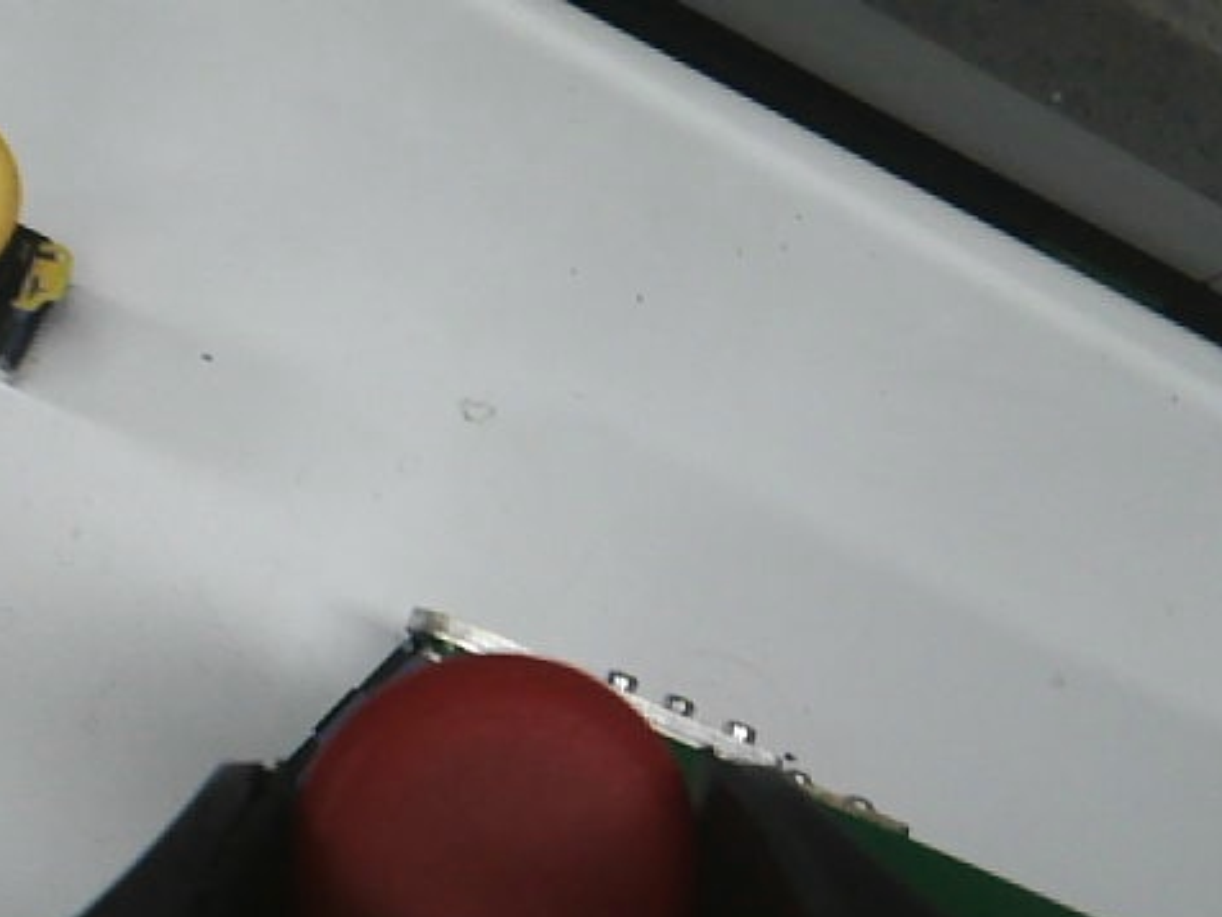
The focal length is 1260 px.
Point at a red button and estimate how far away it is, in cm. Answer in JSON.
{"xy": [496, 861], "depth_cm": 11.0}
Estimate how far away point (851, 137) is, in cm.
36.4
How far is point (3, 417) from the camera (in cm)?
30.7
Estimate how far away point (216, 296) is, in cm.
32.1
